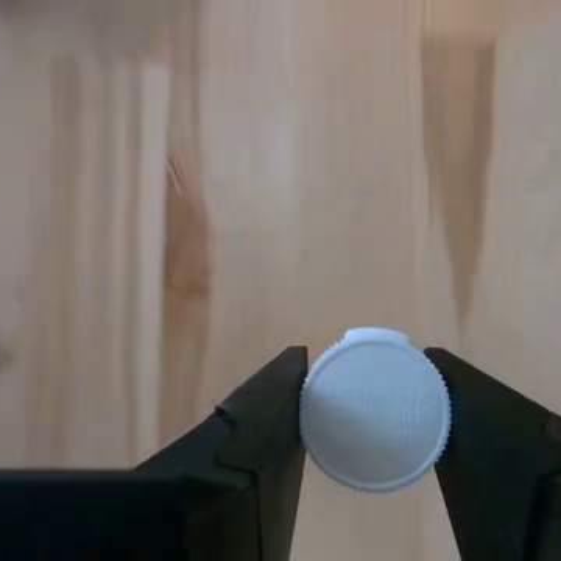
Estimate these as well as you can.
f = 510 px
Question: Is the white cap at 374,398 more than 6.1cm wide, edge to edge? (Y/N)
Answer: N.

